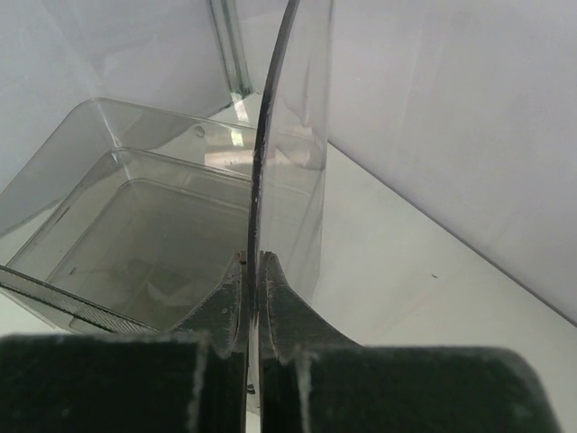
[INFO] the spot at 228,316 depth (from camera): 8.6 cm
[INFO] distance from camera to the spot at 230,229: 42.0 cm
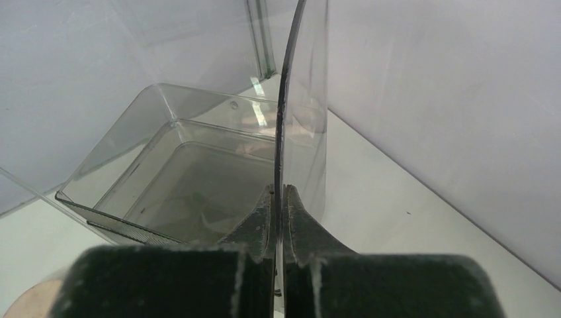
[INFO] the spot at 230,34 depth (from camera): 57.0 cm
[INFO] distance from camera to the spot at 521,179: 29.7 cm
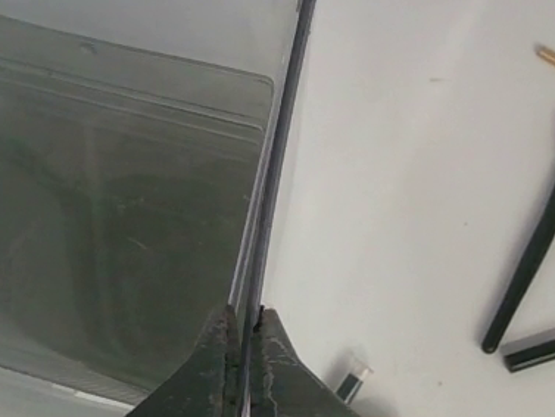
[INFO] the spot at 323,338 depth (from camera): 45.5 cm
[INFO] distance from camera to the spot at 68,301: 43.4 cm
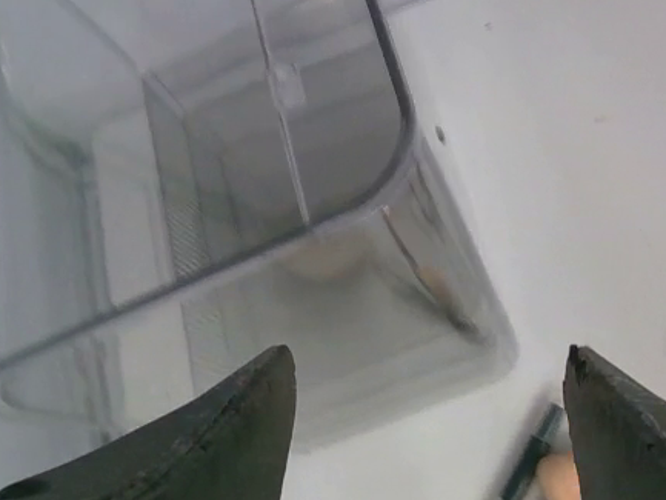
[INFO] the spot at 242,362 depth (from camera): 55.3 cm
[INFO] distance from camera to the spot at 471,402: 47.6 cm
